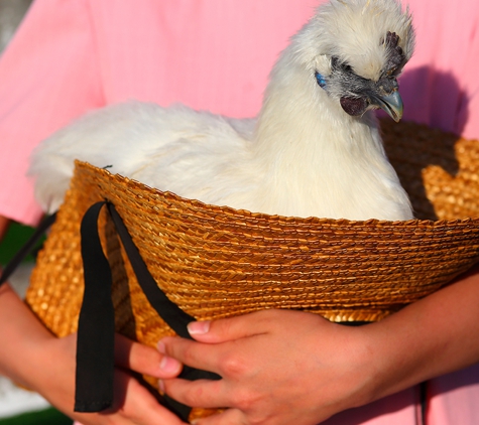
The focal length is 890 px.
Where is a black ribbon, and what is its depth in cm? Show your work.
Location: (105, 320)
Endpoints: (105, 201), (111, 405)
Size in pixels = √((111 − 105)² + (405 − 201)²) = 204 px
Physical size ≈ 16.5 cm
Depth = focal length × physical size / size in pixels = 890 × 16.5 / 204 = 72.0 cm
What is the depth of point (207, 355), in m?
0.718
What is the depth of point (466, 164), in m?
0.804
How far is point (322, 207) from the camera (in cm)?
72.2
